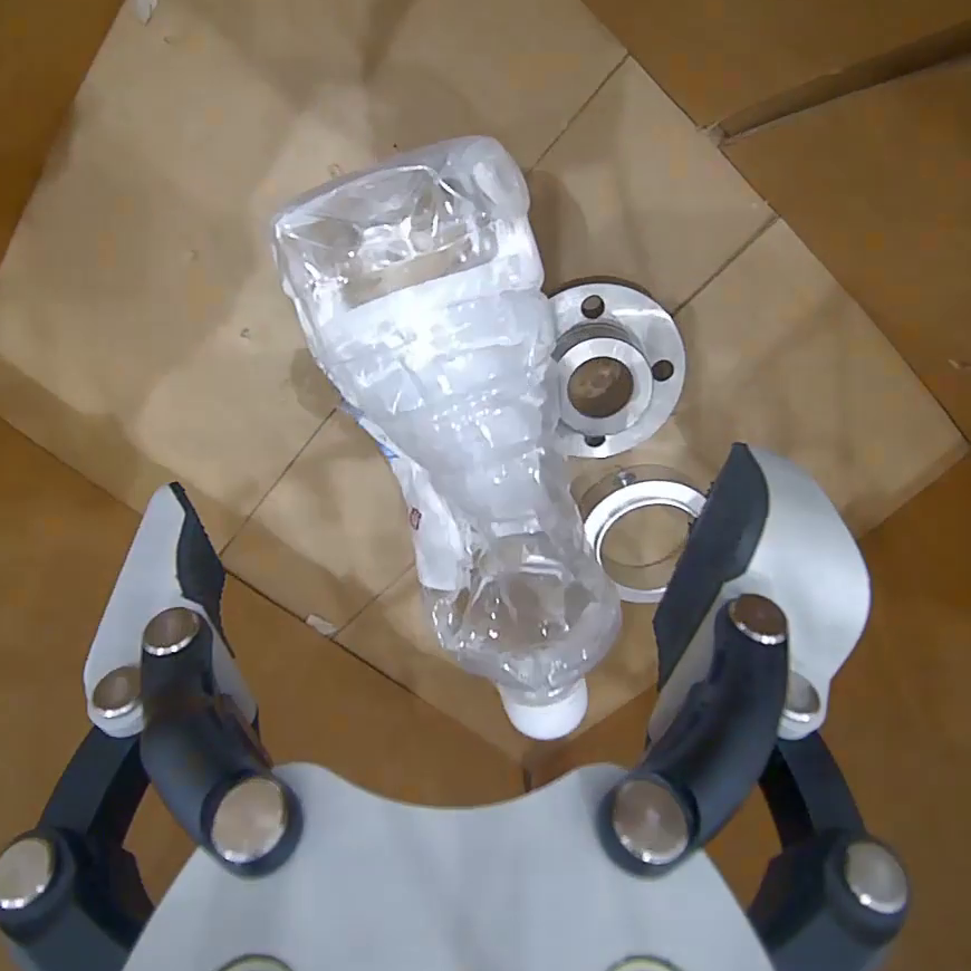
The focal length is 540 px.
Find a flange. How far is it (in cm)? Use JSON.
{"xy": [617, 344], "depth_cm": 16.1}
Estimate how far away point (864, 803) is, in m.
0.14
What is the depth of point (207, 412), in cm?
18.8
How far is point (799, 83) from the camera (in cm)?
9.4
